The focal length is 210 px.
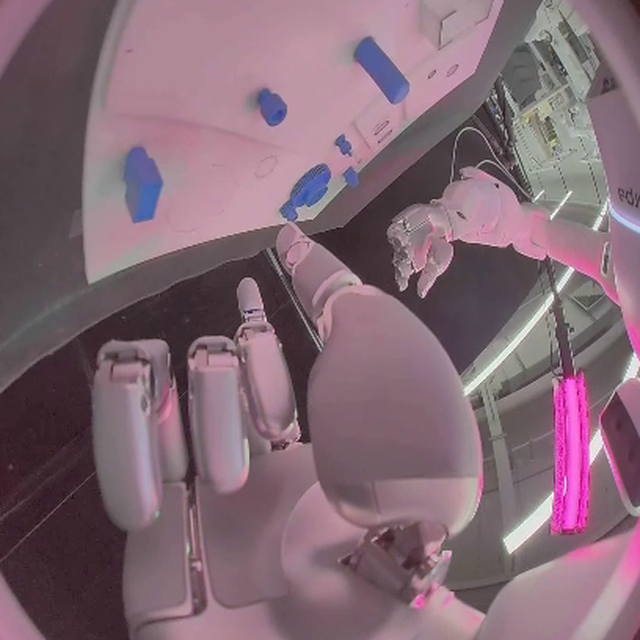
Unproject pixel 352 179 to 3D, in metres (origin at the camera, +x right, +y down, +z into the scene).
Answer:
(0.053, -0.179, 0.309)

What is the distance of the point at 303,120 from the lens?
128 mm

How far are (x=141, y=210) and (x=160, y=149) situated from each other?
33 millimetres

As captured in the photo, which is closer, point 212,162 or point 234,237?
point 212,162

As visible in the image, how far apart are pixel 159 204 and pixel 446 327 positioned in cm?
133.2

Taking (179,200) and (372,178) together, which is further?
(372,178)

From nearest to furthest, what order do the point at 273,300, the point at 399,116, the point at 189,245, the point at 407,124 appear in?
the point at 189,245 → the point at 399,116 → the point at 407,124 → the point at 273,300

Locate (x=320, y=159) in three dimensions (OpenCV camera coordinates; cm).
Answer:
(0.3, -15.3, 22.4)

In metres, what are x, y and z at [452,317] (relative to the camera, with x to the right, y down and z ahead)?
(0.776, -0.012, 1.105)

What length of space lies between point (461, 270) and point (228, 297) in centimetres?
118.6

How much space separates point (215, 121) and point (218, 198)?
84mm

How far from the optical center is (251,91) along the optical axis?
7.9cm

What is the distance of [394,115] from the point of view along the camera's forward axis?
0.21 meters

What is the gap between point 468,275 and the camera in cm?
102.6

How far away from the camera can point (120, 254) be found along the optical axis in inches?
4.23

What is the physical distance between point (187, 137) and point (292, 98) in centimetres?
6.5

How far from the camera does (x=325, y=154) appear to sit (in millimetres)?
221

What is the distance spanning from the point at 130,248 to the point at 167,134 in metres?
0.08

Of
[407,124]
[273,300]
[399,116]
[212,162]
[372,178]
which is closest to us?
[212,162]

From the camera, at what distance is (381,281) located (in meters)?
1.08

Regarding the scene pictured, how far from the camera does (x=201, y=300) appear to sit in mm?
686

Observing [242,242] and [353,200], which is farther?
[353,200]

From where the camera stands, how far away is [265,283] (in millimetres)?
886
